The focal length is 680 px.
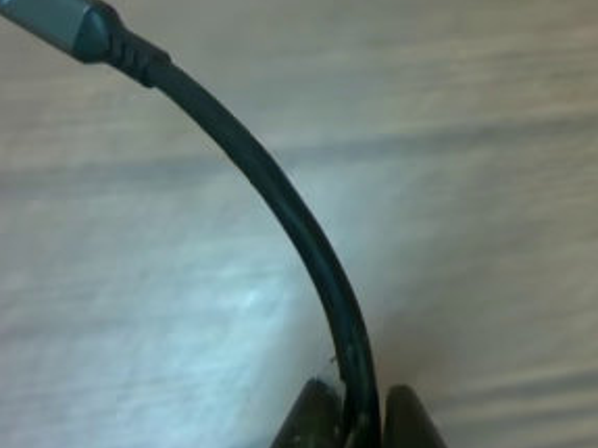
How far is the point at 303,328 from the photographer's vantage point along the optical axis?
215mm

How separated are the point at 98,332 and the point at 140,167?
0.172 feet

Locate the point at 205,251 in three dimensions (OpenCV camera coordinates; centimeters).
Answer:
(-2.9, 0.8, 22.0)

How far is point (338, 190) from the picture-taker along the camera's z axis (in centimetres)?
22.1

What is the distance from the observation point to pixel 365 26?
22.8 cm

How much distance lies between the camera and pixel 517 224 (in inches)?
8.53

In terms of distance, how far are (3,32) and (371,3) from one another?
0.406ft

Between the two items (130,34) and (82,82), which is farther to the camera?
(82,82)

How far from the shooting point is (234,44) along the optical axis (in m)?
0.229

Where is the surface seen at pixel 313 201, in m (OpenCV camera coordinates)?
(0.005, -0.008, 0.220)

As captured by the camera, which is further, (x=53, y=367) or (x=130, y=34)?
(x=53, y=367)

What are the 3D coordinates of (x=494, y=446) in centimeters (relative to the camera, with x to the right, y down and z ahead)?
(6.0, 6.8, 20.7)

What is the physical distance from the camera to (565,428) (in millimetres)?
207

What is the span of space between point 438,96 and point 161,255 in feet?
0.341

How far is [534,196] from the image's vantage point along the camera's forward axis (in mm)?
218

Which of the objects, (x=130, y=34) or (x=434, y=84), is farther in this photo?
(x=434, y=84)

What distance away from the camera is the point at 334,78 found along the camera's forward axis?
8.89 inches

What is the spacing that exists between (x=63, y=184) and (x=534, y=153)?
0.154 meters

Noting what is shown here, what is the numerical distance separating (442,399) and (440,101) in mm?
97

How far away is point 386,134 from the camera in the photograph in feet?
0.730

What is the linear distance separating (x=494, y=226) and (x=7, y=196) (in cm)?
15.6
